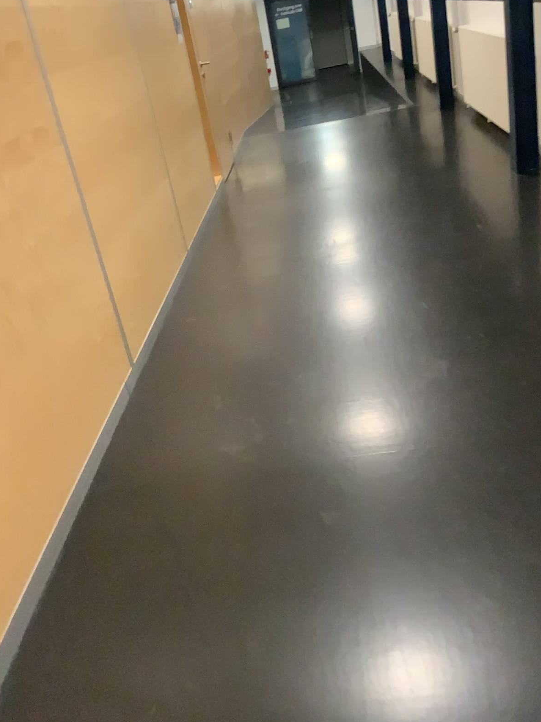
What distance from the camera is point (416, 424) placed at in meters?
2.52

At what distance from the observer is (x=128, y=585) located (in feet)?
6.83

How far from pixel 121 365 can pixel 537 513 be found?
1.79 m

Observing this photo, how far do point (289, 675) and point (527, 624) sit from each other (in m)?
0.56

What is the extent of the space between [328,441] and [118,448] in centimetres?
80

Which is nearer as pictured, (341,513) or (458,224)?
(341,513)

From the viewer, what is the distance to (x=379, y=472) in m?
2.32

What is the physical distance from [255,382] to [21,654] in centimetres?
140

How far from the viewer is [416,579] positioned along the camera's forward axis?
1.89 meters

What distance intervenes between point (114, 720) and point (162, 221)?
2931 millimetres

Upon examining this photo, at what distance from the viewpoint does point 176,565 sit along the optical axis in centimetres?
212

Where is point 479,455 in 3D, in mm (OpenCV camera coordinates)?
(653, 294, 2301)

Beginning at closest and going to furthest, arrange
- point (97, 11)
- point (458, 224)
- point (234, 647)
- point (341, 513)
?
1. point (234, 647)
2. point (341, 513)
3. point (97, 11)
4. point (458, 224)

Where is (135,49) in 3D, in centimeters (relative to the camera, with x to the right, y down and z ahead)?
(-77, -178, 407)

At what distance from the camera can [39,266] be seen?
92.9 inches

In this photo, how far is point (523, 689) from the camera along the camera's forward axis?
1.56 m

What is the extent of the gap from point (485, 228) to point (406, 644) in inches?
116

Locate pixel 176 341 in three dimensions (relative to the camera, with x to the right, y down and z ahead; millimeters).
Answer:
(-457, -94, 3541)

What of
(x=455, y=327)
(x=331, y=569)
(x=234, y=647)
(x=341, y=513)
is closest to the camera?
(x=234, y=647)

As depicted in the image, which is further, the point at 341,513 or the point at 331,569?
the point at 341,513

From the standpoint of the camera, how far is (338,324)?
3366 millimetres

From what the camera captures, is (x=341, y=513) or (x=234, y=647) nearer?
(x=234, y=647)

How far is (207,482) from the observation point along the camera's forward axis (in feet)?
8.03
